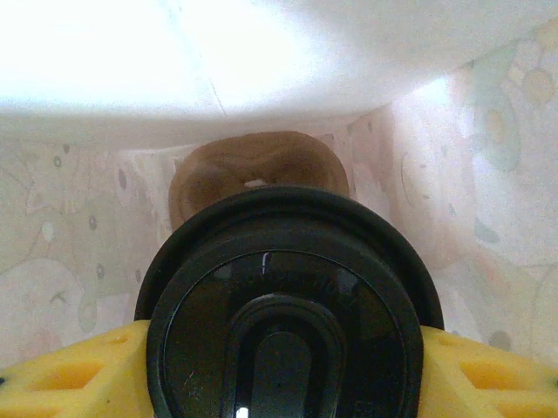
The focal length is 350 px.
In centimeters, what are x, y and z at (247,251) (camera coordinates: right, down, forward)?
(-0.7, 0.9, 7.4)

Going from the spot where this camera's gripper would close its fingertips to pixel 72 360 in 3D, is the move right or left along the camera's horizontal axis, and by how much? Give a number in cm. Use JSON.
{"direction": "left", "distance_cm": 4.3}

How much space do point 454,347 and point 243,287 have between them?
4.9 cm

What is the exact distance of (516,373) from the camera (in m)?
0.069

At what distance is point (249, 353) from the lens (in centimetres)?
7.7

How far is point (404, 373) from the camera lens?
76 millimetres

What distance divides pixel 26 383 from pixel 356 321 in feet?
0.216

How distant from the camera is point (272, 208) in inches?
3.34

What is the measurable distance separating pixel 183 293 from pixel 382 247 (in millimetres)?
49

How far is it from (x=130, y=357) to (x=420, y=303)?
0.072 meters

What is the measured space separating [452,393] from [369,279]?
2.6 cm

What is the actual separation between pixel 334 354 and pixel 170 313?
0.038 m

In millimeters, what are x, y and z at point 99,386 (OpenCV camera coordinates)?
(-33, 33, 64)

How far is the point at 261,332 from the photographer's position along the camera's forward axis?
0.251ft

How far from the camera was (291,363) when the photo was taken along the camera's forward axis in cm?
7.7

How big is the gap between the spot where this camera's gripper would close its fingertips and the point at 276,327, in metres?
0.020

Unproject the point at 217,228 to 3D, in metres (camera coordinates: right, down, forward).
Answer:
(-0.015, 0.004, 0.085)

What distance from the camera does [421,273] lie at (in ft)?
0.288

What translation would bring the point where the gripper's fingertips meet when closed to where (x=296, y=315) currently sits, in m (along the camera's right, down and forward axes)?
(0.004, -0.013, -0.018)

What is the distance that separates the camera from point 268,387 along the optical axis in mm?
78

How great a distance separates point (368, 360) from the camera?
0.255 feet
